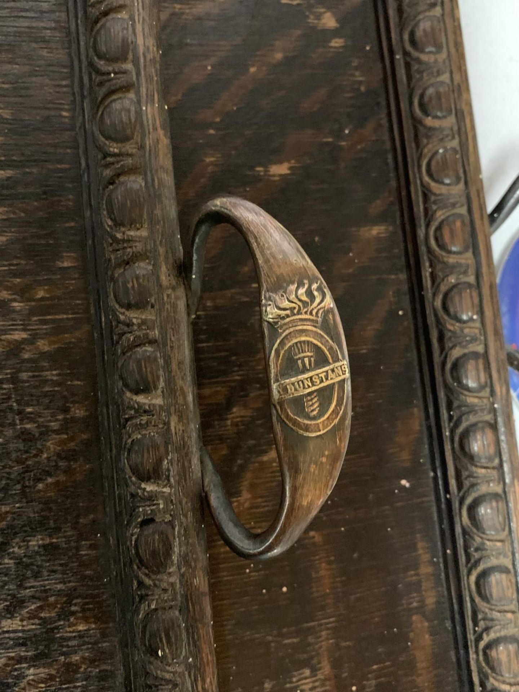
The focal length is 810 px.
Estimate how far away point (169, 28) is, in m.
0.32
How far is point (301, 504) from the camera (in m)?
0.24
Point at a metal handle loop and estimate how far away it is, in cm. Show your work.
Location: (288, 373)
Edges: (266, 213), (296, 537)
Span in pixels = sqrt((296 - 266)^2 + (537 - 213)^2) = 325 px
Real span: about 9.9 cm
Distance from the camera = focal length * real span / span in pixels = 810 * 9.9 / 325 = 24.7 cm
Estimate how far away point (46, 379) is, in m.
0.27
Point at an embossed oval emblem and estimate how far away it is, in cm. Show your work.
Location: (305, 360)
Edges: (294, 284), (316, 434)
Span in pixels = sqrt((316 - 294)^2 + (434 - 284)^2) = 152 px
Real span: about 4.6 cm
Distance from the camera = focal length * real span / span in pixels = 810 * 4.6 / 152 = 24.5 cm
